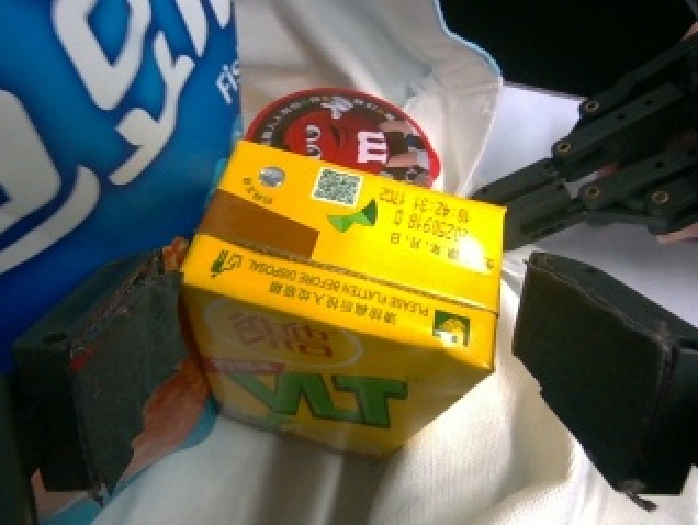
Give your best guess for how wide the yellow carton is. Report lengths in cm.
6.1
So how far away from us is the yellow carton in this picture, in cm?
9.6
